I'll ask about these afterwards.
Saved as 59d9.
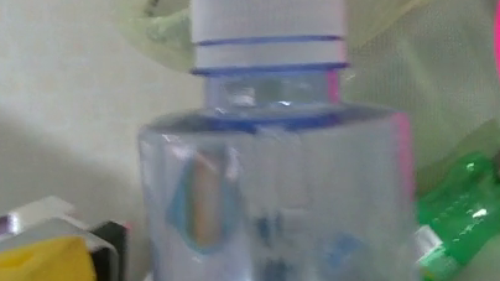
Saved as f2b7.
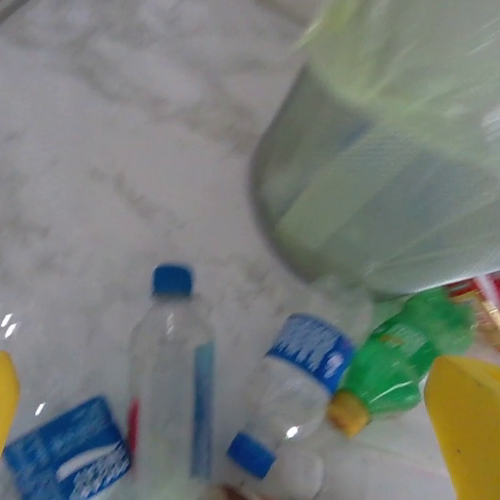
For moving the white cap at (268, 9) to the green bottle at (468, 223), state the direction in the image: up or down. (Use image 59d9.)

Down

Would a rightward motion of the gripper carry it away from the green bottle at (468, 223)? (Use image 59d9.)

No

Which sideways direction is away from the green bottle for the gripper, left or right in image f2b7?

Left

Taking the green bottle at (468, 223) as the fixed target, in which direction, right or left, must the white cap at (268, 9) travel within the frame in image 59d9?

Right

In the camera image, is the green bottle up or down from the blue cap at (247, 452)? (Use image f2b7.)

Up

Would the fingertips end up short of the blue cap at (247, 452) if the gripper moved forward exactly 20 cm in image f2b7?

No

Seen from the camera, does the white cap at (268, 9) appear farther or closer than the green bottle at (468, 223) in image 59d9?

Closer

